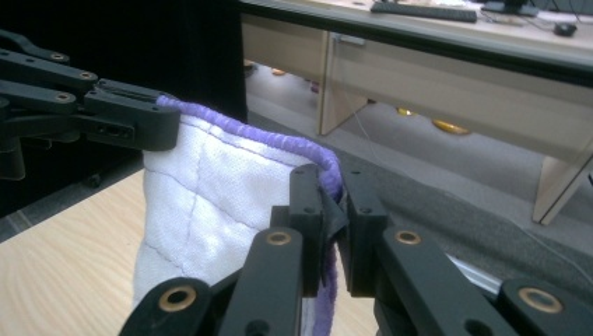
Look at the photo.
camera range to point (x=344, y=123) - 2.01 m
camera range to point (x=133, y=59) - 1.19 m
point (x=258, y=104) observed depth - 2.17 m
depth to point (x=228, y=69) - 1.41 m
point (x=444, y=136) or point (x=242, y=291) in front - Point (x=242, y=291)
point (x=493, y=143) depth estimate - 1.88 m
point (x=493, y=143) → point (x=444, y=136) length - 0.29 m
